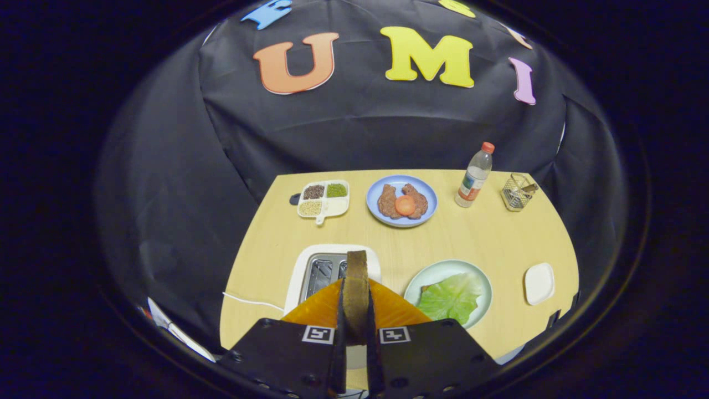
> Exceeds 20 cm in width: the divided tray @ column 324, row 199? (yes/no)
No
> dist the bottle @ column 474, row 175 to the plate @ column 440, row 273 in centimeters? Roughly is fine. Reply in plain English.
Looks like 30 cm.
> Of the two, the toaster @ column 311, row 266 and the leafy greens @ column 450, row 298, which one is farther back? Reply in plain English.
The leafy greens, it's more distant.
